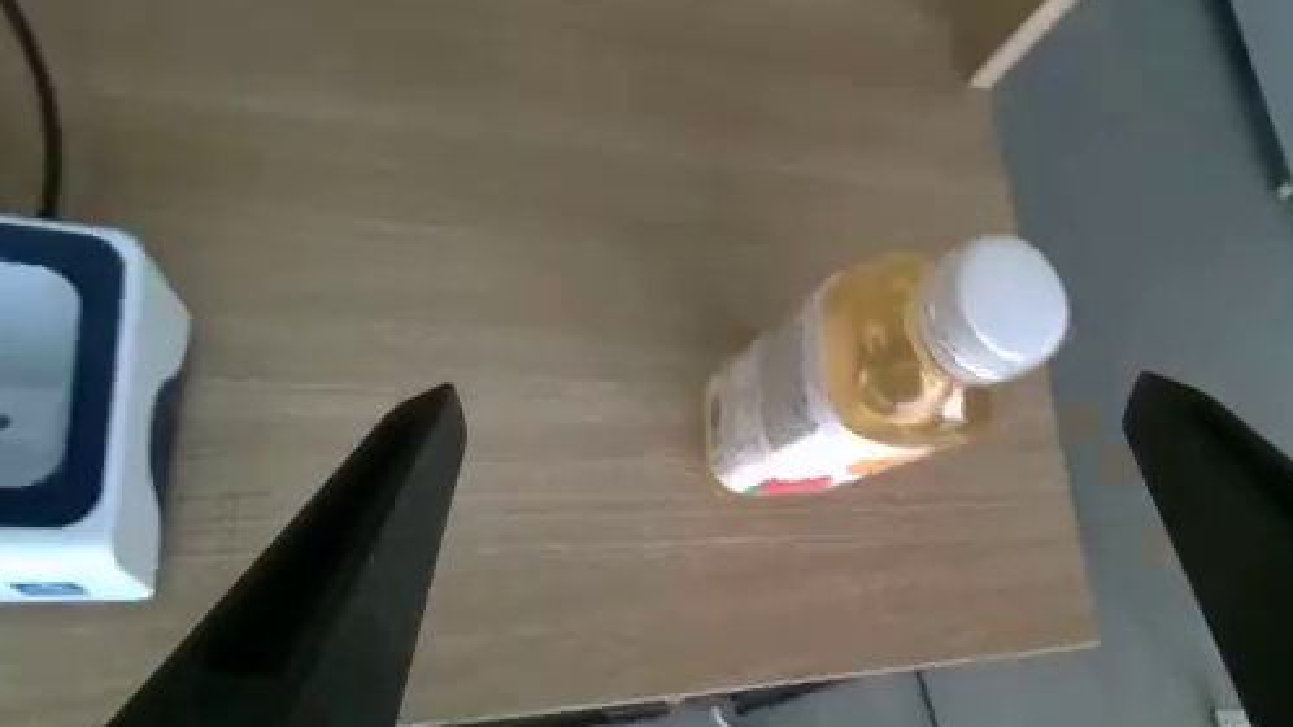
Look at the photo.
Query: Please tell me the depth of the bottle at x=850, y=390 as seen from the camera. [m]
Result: 0.26 m
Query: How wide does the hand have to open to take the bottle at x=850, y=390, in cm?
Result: 7 cm
